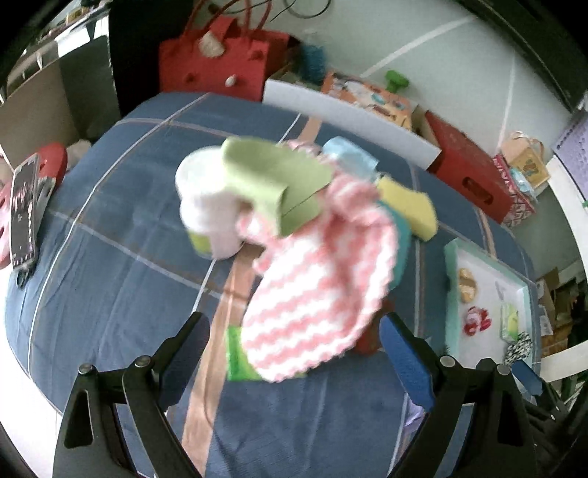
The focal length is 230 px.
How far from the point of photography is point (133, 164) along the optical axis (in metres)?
0.23

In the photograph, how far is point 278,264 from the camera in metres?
0.15

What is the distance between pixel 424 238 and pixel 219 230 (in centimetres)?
26.3

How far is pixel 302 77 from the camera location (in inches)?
20.54

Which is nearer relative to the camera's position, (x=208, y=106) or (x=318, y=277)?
(x=318, y=277)

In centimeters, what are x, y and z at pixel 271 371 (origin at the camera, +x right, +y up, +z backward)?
(-1.5, -8.5, -14.6)

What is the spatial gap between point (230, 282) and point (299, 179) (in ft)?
0.39

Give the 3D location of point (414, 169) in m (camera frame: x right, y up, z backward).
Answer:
(0.238, 0.163, -0.375)

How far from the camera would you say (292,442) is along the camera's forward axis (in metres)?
0.15

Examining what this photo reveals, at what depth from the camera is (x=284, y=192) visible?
0.10m

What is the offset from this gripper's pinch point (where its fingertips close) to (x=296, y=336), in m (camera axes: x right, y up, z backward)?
(0.003, -0.022, -0.016)

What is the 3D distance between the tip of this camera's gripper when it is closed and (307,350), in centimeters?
3.4

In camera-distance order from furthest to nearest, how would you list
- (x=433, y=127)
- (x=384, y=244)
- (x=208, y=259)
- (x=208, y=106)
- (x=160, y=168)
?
(x=433, y=127)
(x=208, y=106)
(x=160, y=168)
(x=208, y=259)
(x=384, y=244)

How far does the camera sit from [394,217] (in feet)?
0.58

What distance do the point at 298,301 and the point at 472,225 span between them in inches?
16.50

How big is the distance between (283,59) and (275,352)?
59.8 cm

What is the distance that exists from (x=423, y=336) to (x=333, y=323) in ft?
0.53

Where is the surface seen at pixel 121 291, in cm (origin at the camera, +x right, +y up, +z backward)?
(-17.0, -3.8, -17.6)

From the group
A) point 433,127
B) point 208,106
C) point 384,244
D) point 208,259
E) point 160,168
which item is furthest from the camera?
point 433,127

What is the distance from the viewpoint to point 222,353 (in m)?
0.18

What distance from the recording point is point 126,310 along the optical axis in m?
0.17

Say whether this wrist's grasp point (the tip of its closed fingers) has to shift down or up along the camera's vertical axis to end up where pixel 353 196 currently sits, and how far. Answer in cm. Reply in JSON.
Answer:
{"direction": "up", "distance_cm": 6.8}

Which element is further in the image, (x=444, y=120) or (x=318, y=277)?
(x=444, y=120)

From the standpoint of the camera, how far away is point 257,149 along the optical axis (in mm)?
151

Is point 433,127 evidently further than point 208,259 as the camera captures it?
Yes

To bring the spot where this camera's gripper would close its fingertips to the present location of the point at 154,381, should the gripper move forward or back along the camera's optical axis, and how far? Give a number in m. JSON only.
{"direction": "back", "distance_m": 0.072}

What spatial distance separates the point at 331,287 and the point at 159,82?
0.62m
